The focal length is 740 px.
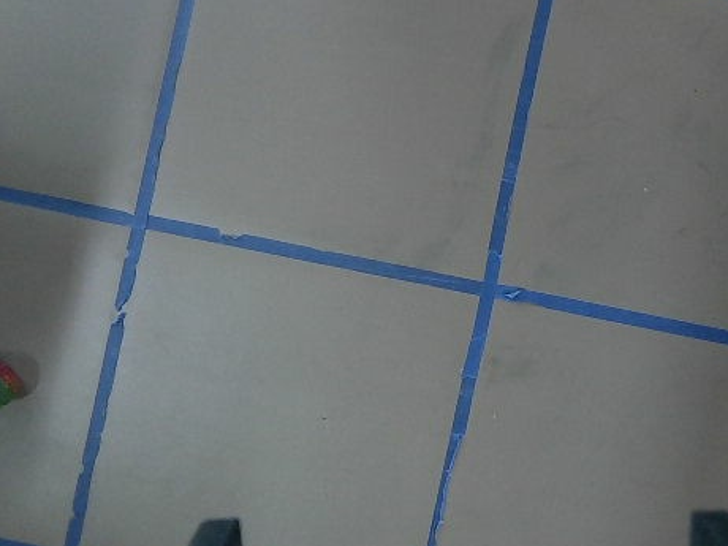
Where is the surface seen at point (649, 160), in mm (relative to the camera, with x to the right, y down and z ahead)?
(198, -78, 498)

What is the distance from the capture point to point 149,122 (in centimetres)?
51.2

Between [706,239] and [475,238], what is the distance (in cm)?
16.0

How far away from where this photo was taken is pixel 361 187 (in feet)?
1.662

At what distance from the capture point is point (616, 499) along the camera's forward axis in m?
0.499

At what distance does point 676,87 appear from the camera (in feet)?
1.631

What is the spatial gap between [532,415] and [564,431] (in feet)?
0.080

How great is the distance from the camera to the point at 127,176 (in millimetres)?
513

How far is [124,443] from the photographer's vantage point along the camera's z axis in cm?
51.3

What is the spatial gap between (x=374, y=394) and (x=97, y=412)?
0.190m

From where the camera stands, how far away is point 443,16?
0.504 metres

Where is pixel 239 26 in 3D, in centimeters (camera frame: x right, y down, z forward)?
(-8.5, -17.0, 51.0)

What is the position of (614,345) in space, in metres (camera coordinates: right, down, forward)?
(0.173, 0.050, 0.499)

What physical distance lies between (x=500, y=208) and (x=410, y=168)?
0.223 ft

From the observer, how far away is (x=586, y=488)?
1.641 ft

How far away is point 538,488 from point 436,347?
0.120 meters

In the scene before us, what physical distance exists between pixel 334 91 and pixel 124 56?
146 mm

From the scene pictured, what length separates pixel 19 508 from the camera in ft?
1.694
